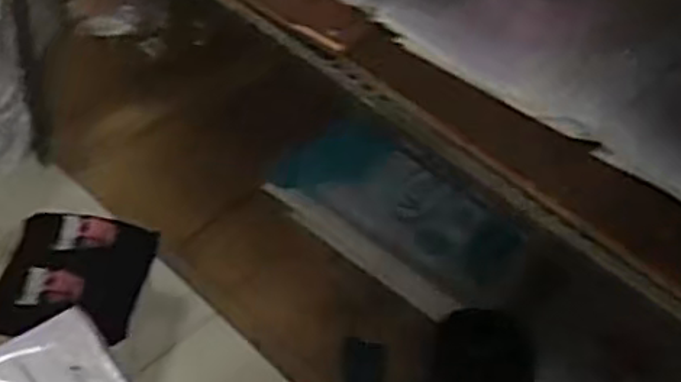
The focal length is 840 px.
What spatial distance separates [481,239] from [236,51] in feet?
2.384

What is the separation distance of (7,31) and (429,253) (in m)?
0.903

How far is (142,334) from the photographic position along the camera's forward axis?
4.987 feet

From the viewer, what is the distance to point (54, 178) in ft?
5.735

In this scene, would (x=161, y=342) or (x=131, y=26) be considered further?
(x=131, y=26)

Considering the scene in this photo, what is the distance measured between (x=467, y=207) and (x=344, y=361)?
38.1 cm

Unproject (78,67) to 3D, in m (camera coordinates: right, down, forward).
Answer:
(-0.569, -0.270, 1.782)

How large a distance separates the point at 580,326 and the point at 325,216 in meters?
0.505

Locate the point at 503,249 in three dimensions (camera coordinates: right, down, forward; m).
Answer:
(0.303, 0.111, 1.605)

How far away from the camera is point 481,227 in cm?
161.3

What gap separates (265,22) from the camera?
3.473 ft

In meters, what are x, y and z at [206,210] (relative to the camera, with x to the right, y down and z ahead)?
(-0.304, 0.044, 1.868)

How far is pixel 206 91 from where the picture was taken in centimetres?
197.6

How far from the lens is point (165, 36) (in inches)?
70.87

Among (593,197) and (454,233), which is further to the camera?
(454,233)

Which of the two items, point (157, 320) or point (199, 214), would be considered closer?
point (157, 320)

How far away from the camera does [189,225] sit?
6.060 ft

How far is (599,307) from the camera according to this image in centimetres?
156.4

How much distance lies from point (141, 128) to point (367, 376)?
885 mm

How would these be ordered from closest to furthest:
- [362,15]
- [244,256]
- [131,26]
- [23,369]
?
[23,369]
[362,15]
[244,256]
[131,26]

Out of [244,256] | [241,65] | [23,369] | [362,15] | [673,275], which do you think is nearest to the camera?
[23,369]

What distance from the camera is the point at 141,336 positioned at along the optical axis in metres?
1.519

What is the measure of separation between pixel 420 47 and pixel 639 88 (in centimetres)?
25.1
